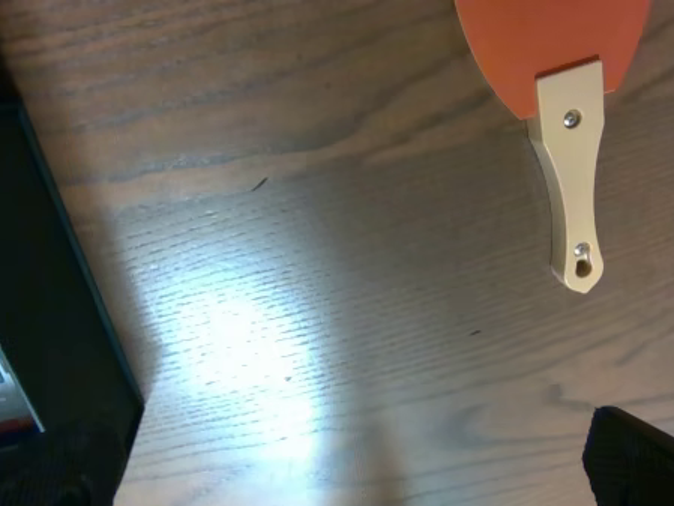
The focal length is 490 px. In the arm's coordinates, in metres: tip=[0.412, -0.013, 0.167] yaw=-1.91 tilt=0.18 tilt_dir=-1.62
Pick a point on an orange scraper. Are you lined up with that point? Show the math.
Orange scraper: at (553, 45)
Where the gripper would land: (295, 210)
Error right in the picture ≈ 0.123 m
Error up in the picture ≈ 0.082 m
Picture right, in the arm's axes = (cos(yaw), sin(yaw)) = (cos(-1.91), sin(-1.91)) = (-0.333, -0.943)
Picture up, in the arm's axes = (-sin(yaw), cos(yaw)) = (0.943, -0.333)
Move = error right · picture right + error up · picture up = 0.123 · (-0.333, -0.943) + 0.082 · (0.943, -0.333) = (0.036, -0.143) m
Target = tip + move = (0.412, -0.013) + (0.036, -0.143) = (0.448, -0.156) m
Length of the move = √(0.036² + (-0.143)²) = 0.147 m
Lined up (within 0.02 m)? 0.147 ≥ 0.02, so no
